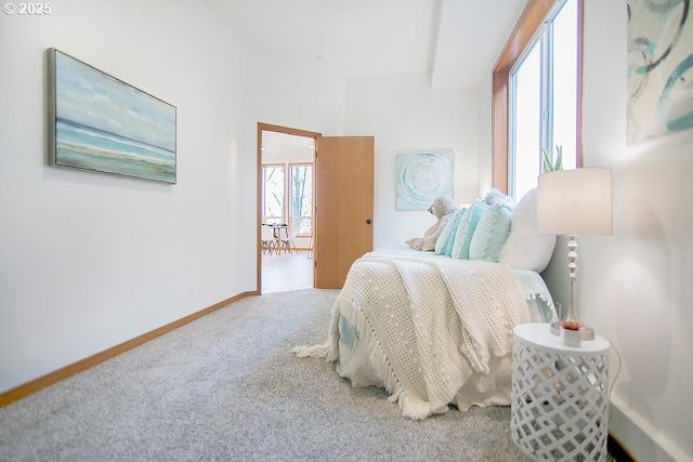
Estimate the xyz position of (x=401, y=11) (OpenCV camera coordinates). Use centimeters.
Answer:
(52, -207, 315)

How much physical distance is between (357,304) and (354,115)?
360cm

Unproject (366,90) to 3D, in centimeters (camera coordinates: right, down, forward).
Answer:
(28, -195, 463)

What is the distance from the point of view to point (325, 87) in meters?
4.45

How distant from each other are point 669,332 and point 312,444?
1254mm

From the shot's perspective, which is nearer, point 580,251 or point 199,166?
point 580,251

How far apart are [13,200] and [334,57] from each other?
353cm

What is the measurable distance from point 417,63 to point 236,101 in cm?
229

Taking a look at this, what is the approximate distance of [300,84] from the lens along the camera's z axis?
4.25 m

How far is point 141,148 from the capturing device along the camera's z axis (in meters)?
2.36

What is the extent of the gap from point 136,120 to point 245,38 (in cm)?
194

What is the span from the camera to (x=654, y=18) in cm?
105

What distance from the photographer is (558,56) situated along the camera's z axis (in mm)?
2398

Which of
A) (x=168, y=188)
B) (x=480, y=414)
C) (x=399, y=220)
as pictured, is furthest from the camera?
(x=399, y=220)

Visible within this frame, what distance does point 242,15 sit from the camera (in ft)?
10.6

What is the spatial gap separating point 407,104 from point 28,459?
4.64 m

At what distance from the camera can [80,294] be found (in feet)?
6.40

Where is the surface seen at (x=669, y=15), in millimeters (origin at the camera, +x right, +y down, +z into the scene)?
(953, -635, 984)

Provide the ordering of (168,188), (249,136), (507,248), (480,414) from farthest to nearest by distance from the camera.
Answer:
1. (249,136)
2. (168,188)
3. (507,248)
4. (480,414)

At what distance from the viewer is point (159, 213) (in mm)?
2574

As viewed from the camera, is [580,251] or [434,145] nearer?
[580,251]

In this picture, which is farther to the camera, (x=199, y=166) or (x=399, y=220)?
(x=399, y=220)

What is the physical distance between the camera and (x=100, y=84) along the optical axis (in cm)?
203
